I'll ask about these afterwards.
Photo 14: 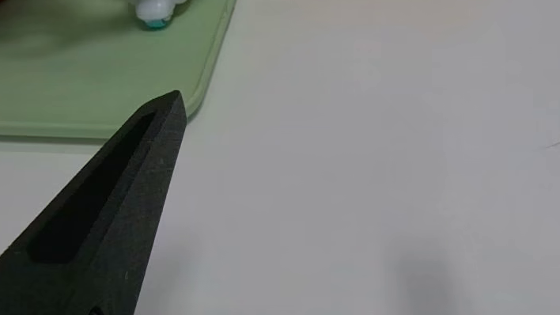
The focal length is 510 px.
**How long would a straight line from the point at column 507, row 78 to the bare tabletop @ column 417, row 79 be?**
I get 0.055 m.

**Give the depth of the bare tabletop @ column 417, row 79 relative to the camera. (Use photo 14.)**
0.297 m or so.

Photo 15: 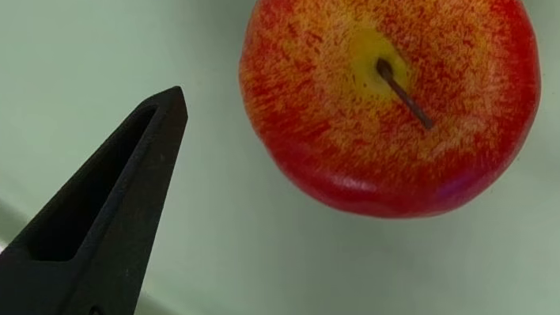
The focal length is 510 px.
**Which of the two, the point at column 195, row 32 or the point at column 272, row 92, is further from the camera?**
The point at column 195, row 32 is further.

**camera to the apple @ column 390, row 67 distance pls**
About 0.118 m from the camera.

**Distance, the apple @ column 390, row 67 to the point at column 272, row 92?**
Around 0.028 m.

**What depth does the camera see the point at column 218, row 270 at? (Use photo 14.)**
It's 0.216 m away.

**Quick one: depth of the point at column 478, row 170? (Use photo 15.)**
0.116 m.

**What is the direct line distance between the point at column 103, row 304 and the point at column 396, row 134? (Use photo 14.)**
I'd say 0.207 m.

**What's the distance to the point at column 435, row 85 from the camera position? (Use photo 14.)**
The camera is 0.292 m from the point at column 435, row 85.

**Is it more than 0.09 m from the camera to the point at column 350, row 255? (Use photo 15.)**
Yes

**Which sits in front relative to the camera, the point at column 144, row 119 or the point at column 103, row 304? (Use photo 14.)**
I'd say the point at column 103, row 304.

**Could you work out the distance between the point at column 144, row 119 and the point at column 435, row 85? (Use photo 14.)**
Roughly 0.221 m.

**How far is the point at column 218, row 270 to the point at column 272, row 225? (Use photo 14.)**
It's about 0.030 m.

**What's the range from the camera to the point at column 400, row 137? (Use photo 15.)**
The point at column 400, row 137 sits about 0.116 m away.

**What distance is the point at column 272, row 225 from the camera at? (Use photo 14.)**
0.230 m from the camera.

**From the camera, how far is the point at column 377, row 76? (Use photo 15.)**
About 0.119 m from the camera.

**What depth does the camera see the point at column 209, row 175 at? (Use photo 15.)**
Depth: 0.202 m.

